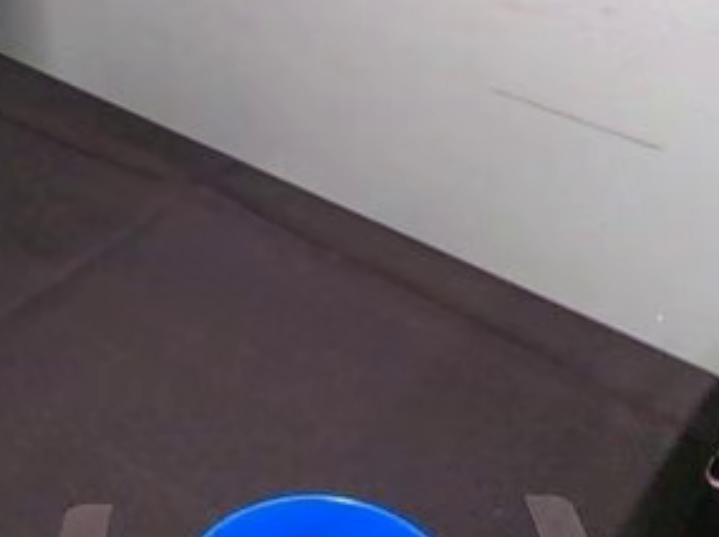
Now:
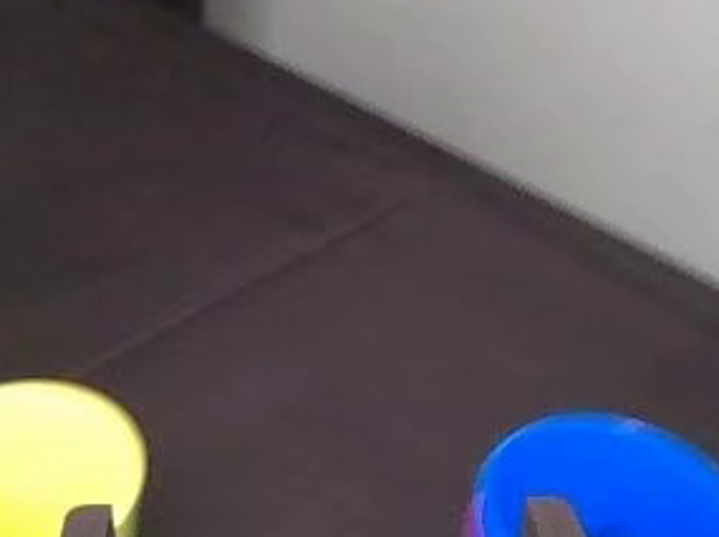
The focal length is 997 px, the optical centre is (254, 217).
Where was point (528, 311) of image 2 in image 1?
[291, 328]
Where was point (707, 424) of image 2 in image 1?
[480, 437]
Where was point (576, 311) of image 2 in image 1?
[343, 322]
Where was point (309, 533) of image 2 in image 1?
out of view
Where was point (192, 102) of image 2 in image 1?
out of view
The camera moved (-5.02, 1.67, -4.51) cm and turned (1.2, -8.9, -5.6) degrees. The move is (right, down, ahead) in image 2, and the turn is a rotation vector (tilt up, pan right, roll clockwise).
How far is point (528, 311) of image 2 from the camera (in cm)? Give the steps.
Same point in image 1: (291, 328)
Lens distortion: small
Without the rotation = (291, 328) rotated by (-1.2, 8.9, 5.6) degrees = (436, 362)
Disparity in x = 436 − 528 = -92 px
Pixels from centre = 436 − 254 = 182 px
Depth = (focal length × move right − pixels from centre × move ahead) ÷ disparity = (997 × (-5.02) − 182 × (-4.51)) ÷ (-92) = (-5004.94 − (-820.82)) ÷ (-92) = -4184.12 ÷ (-92) = 45.5 cm
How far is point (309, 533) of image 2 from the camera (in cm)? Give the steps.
Same point in image 1: out of view, so can't triangulate
Depth by eye ≈ 34.2 cm
